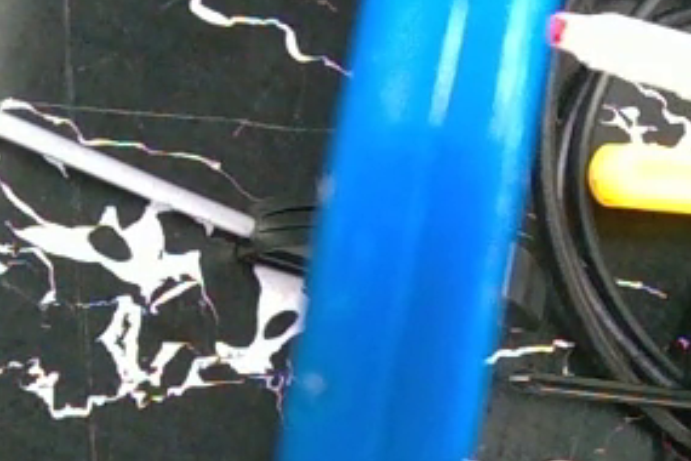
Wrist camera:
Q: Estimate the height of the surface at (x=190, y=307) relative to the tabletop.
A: 0 mm
